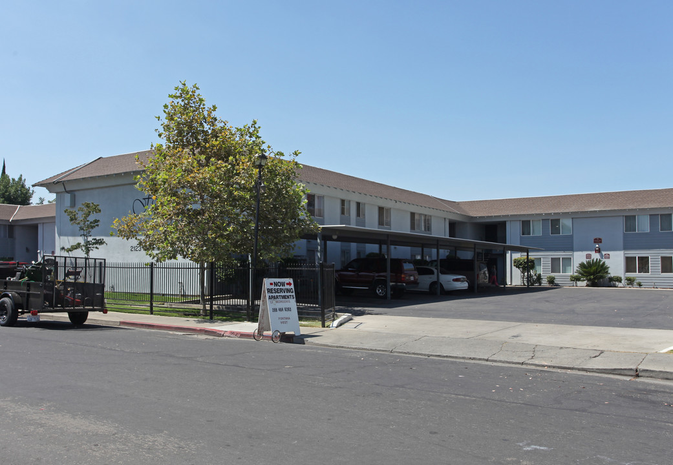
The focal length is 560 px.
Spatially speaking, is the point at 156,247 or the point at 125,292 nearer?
the point at 156,247

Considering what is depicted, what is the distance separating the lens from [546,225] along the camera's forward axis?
149 feet

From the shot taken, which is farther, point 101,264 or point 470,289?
point 470,289

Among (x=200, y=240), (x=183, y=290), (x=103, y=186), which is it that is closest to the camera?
(x=200, y=240)

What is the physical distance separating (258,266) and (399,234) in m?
9.64

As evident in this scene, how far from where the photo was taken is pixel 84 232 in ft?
93.8

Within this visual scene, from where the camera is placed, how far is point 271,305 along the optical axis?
14.0 m

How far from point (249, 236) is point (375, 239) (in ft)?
37.2

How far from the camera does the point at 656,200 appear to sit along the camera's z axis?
42125mm

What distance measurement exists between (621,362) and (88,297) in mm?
13715

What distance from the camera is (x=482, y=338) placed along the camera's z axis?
44.5 feet

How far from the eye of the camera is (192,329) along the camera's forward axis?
16000 mm

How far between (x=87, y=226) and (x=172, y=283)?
8.09 m

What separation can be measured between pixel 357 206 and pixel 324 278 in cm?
2201

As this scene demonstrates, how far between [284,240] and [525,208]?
33.4 metres

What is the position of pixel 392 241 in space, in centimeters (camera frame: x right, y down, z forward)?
(326, 55, 3309)

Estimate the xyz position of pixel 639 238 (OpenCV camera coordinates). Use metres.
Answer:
(22.12, 0.45, 41.28)

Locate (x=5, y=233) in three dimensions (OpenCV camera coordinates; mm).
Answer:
(-27485, 81, 46875)

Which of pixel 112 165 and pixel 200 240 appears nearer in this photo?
pixel 200 240

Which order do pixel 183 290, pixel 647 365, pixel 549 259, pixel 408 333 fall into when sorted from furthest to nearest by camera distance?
1. pixel 549 259
2. pixel 183 290
3. pixel 408 333
4. pixel 647 365

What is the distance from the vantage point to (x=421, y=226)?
45312 mm

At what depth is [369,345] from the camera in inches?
510

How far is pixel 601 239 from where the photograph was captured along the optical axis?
1674 inches
